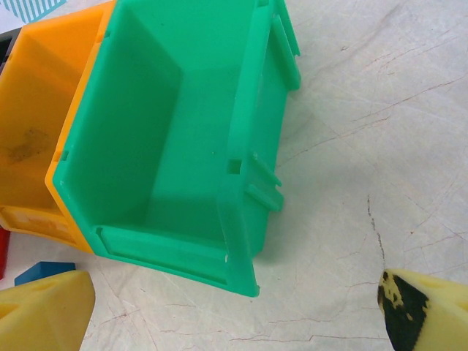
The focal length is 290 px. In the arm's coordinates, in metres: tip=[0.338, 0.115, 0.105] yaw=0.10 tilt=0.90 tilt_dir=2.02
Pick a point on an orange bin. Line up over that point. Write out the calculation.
Orange bin: at (49, 65)
Going straight down, the gripper lands at: (297, 285)
Offset right in the image: about -0.204 m
Offset up in the image: about 0.195 m
Image right, in the arm's axes = (cos(yaw), sin(yaw)) = (cos(0.10), sin(0.10)) = (0.995, 0.100)
Image up, in the arm's axes = (-sin(yaw), cos(yaw)) = (-0.100, 0.995)
Move = offset right * image right + offset up * image up = -0.204 * (0.995, 0.100) + 0.195 * (-0.100, 0.995) = (-0.222, 0.174) m
Target = tip + move = (0.338, 0.115) + (-0.222, 0.174) = (0.116, 0.289) m
Length of the move = sqrt((-0.222)^2 + 0.174^2) = 0.282 m
Lined up to begin with (within 0.02 m)? 0.282 >= 0.02, so no
